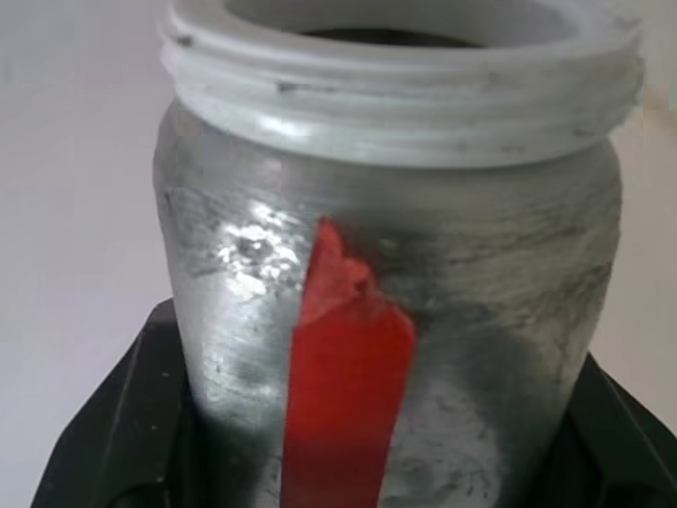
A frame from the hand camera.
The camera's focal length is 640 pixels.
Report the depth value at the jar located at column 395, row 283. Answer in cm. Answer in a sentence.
The jar located at column 395, row 283 has a depth from the camera of 5.5 centimeters.
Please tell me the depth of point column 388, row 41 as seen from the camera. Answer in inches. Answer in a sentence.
In this image, the depth of point column 388, row 41 is roughly 2.7 inches.
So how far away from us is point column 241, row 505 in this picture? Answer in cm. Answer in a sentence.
The camera sees point column 241, row 505 at a depth of 6.8 centimeters.
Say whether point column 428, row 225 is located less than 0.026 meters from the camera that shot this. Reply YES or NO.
NO
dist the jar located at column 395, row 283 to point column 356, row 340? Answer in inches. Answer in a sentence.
Going straight from the jar located at column 395, row 283 to point column 356, row 340 covers 0.2 inches.
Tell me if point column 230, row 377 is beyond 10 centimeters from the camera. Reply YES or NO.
NO
